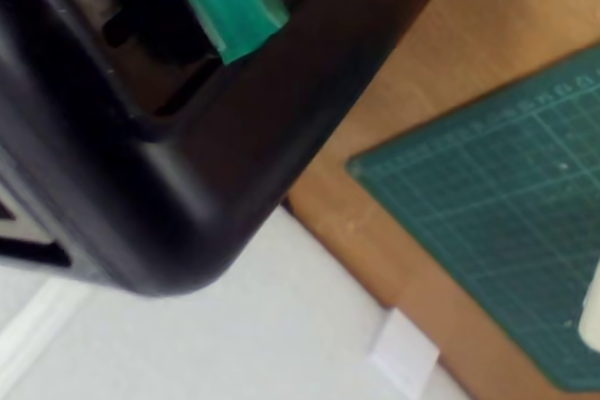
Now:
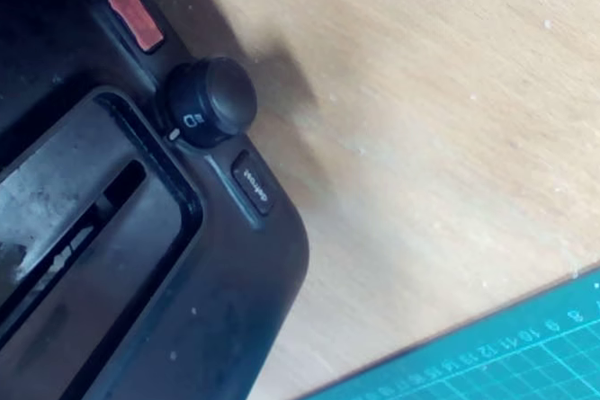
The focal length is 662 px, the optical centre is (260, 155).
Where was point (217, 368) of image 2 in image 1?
[373, 19]
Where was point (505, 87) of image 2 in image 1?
out of view
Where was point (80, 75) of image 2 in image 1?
out of view
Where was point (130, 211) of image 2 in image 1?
out of view
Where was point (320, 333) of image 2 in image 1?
[427, 69]
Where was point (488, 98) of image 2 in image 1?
out of view
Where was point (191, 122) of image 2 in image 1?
out of view
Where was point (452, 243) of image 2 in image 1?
out of view
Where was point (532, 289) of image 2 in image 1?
out of view
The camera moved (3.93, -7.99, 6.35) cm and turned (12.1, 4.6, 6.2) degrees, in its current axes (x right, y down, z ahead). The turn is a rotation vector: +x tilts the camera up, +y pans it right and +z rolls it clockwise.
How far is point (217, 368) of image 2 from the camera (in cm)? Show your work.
Match in image 1: (373, 19)
Lens distortion: small
With the camera's turn undone = (373, 19) rotated by (-12.1, -4.6, -6.2) degrees = (310, 153)
Disparity in y = 153 - 368 = -215 px
Pixels from centre = 153 - 155 = -2 px
Depth = (focal length · move down - pixels from centre · move ahead) / disparity = (662 · (-7.99) - (-2) · 6.35) / (-215) = (-5289.38 - (-12.7)) / (-215) = -5276.68 / (-215) = 24.5 cm
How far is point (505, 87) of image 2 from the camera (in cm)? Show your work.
Match in image 1: out of view, so can't triangulate
Depth ≈ 26.2 cm
